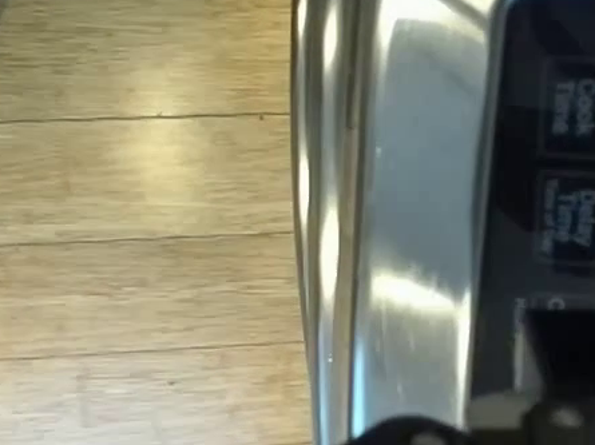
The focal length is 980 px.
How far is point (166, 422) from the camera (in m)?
1.176
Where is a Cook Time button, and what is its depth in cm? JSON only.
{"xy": [580, 80], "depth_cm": 19.6}
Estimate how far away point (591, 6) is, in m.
0.191
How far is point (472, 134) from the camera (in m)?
0.203
